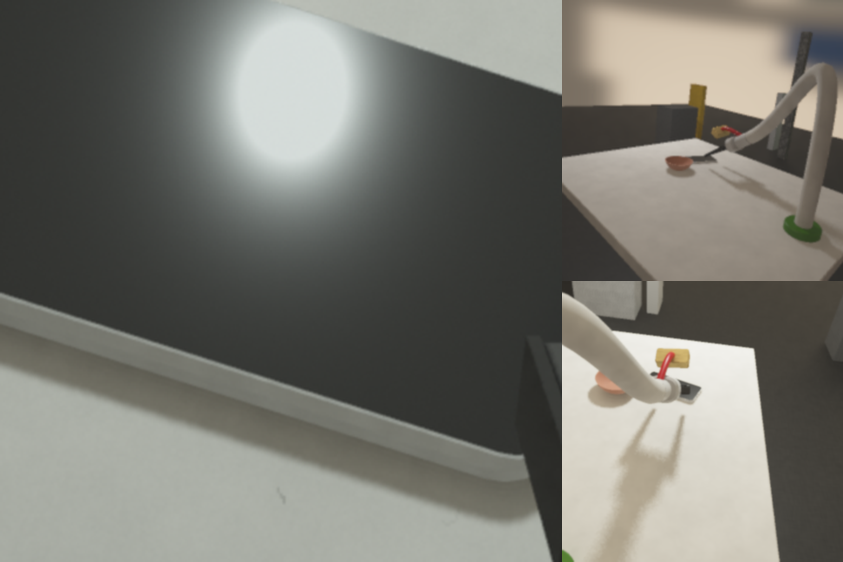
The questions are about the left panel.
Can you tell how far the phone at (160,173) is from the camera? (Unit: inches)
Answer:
5.6 in
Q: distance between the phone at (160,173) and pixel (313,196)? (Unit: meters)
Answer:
0.023 m
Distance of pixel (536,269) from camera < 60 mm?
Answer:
no
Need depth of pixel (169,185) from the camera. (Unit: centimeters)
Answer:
14.1 cm
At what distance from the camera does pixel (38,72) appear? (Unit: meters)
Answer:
0.148 m
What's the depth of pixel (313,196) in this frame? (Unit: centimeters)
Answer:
14.2 cm
